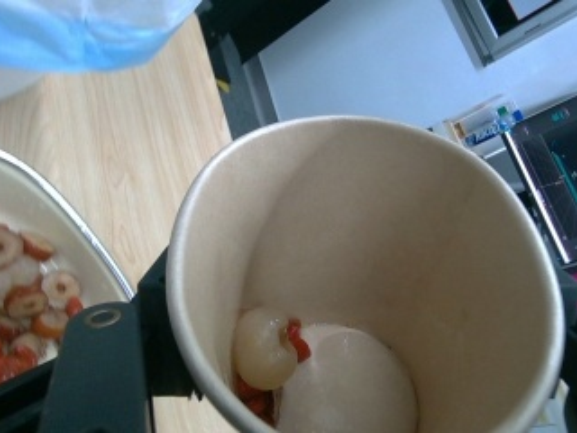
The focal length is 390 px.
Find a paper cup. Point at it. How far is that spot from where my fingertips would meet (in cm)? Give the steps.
Where the fingertips would meet: pixel (334, 239), depth ≈ 11.2 cm
Paper cup: pixel (365, 271), depth ≈ 13.7 cm
Forward = object depth - fingertip depth = 13.7 - 11.2 = 2.5 cm
Right of the fingertips ≈ 1.3 cm
Down from the fingertips ≈ 1.3 cm
Distance = sqrt(forward^2 + right^2 + down^2) = sqrt(2.5^2 + 1.3^2 + 1.3^2) = 3.1 cm
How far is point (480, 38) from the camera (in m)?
1.322
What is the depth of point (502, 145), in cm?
167.5
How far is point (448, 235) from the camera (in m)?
0.102
